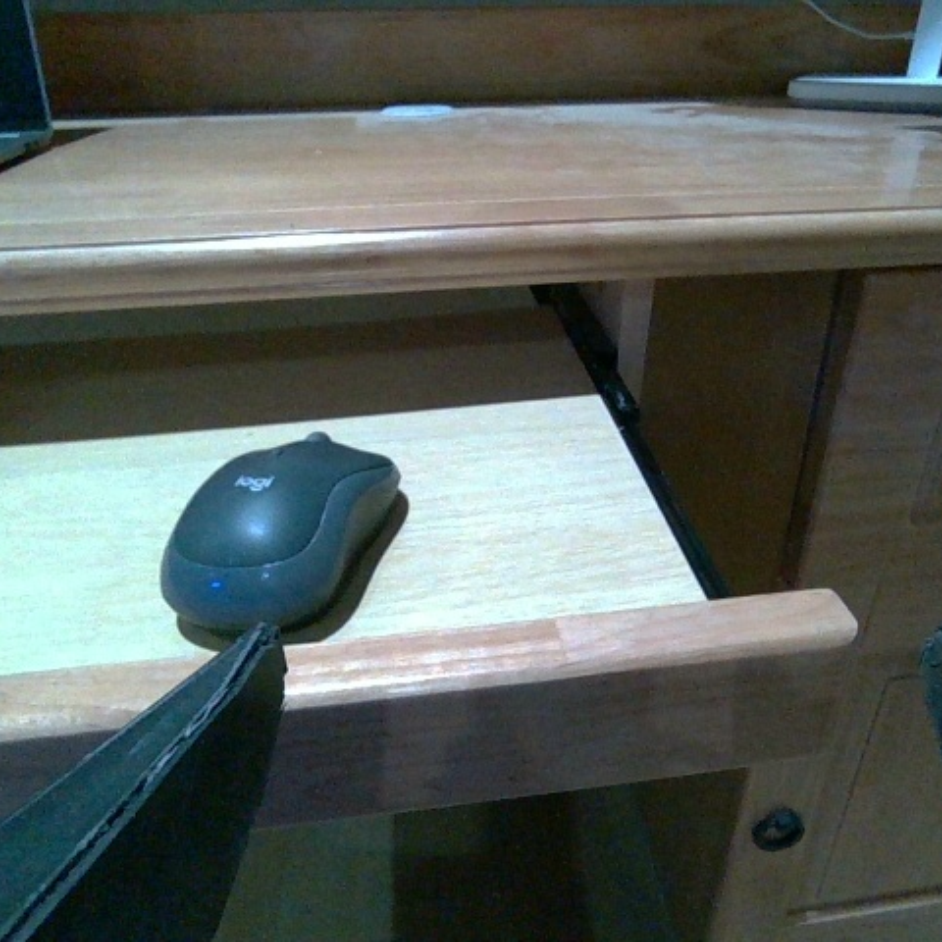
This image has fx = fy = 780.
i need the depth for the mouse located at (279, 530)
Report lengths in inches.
8.6 in

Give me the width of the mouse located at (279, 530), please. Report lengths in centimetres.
5.2 cm

